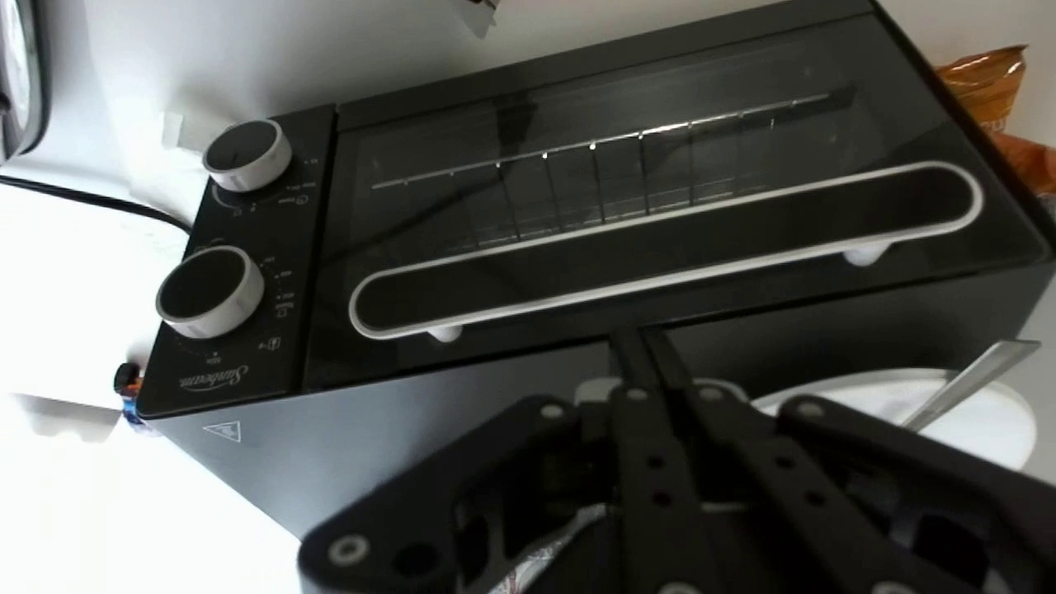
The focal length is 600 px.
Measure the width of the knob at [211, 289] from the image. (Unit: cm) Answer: 4.3 centimetres
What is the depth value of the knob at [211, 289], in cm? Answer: 25.7 centimetres
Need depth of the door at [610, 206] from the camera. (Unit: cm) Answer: 27.9 centimetres
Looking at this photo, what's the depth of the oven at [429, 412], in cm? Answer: 25.3 centimetres
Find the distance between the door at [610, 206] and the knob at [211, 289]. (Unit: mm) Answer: 178 millimetres
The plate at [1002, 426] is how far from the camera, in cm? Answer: 23.7 centimetres
